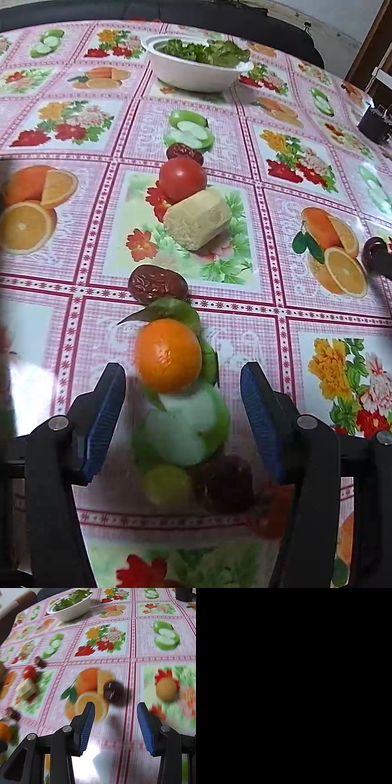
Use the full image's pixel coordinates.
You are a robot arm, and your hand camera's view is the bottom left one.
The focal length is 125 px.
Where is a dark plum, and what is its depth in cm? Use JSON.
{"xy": [113, 692], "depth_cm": 13.6}
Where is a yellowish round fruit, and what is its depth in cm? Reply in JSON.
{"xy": [166, 690], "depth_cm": 12.8}
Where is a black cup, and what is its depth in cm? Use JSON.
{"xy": [183, 591], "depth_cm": 26.7}
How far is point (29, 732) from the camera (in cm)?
14.1
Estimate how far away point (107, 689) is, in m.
0.139
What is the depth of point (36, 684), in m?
0.200
